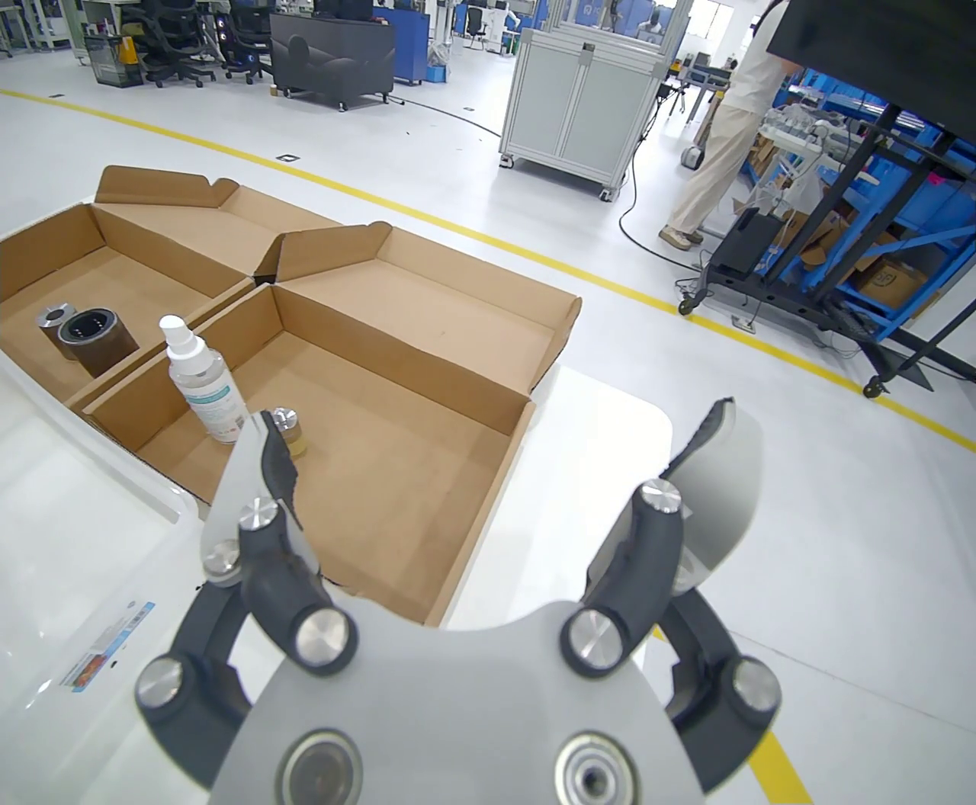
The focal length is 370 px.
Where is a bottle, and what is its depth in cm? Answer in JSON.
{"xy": [198, 370], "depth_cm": 28.0}
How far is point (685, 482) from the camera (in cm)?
8.6
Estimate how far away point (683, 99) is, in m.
4.45
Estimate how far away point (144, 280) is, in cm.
46.8
